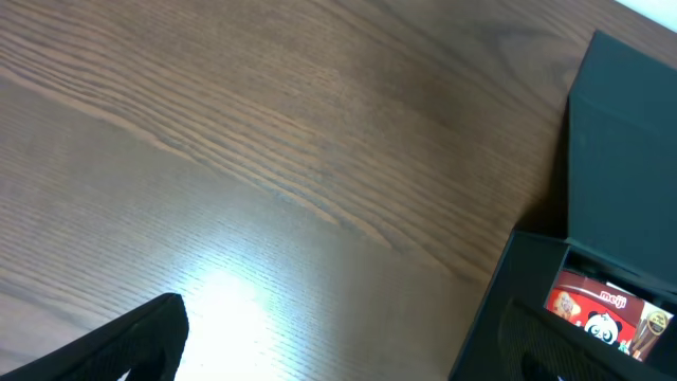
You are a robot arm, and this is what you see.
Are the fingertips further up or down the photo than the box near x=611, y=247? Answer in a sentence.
In the photo, the fingertips appear further down.

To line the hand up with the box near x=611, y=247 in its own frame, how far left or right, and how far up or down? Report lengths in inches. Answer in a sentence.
The sideways and vertical offset from the gripper's axis to the box near x=611, y=247 is 9.5 in right and 4.1 in down.

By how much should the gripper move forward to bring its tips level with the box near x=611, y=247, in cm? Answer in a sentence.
To be level with the box near x=611, y=247, the gripper must still advance 17.9 cm.

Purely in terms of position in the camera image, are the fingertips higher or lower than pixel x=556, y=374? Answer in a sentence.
The fingertips are higher in the camera image.

